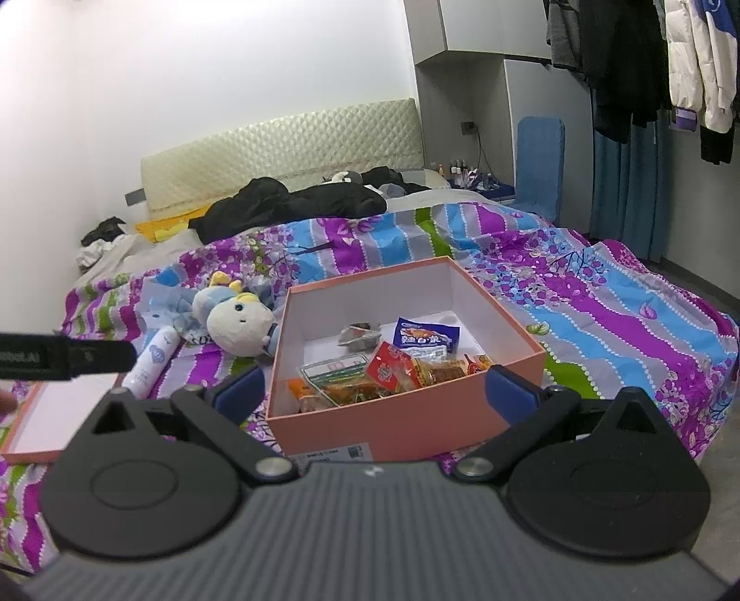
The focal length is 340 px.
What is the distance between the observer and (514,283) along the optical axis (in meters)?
0.724

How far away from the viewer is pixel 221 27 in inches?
62.61

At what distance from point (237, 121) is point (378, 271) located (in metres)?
1.821

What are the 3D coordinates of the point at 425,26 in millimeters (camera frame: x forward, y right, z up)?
(1575, 292, 1516)

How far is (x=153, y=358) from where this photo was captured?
583 millimetres

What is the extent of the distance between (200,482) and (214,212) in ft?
4.193

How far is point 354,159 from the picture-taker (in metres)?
2.051

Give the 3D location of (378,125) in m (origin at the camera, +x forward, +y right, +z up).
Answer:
(2.009, 0.018, 1.013)

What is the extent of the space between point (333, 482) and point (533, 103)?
222.3cm

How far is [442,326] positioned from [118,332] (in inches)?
34.54

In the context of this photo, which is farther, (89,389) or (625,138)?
(625,138)

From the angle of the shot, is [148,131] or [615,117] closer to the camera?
[615,117]

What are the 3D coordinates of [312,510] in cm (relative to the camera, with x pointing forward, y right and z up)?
(4.5, -1.0, -3.5)

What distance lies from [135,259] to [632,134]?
2728 millimetres

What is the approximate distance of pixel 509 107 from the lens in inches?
67.27

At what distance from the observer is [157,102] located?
1.682 m

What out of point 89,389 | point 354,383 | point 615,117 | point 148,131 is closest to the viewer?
point 354,383

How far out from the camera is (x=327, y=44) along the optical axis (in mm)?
1798

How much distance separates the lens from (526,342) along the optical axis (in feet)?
1.261

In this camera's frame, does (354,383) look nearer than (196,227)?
Yes

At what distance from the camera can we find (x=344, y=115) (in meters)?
1.950

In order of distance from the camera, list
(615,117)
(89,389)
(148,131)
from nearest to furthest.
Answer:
(89,389) → (615,117) → (148,131)

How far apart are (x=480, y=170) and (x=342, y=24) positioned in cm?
137.7
